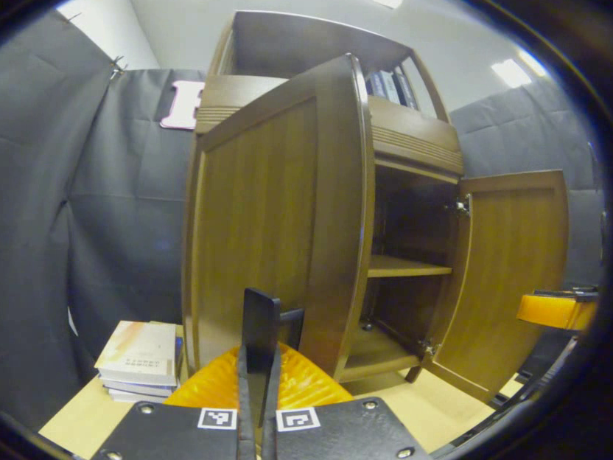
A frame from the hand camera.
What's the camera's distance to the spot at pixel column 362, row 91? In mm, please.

About 128 millimetres.

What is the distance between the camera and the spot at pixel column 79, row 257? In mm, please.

About 567 millimetres.

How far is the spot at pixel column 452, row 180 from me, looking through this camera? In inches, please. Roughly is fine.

About 19 inches.

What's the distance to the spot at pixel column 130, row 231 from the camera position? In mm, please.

About 710 millimetres.

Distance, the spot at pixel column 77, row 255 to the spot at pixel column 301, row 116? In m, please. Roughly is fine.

About 0.96 metres.

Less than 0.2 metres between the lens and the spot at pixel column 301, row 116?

Yes.

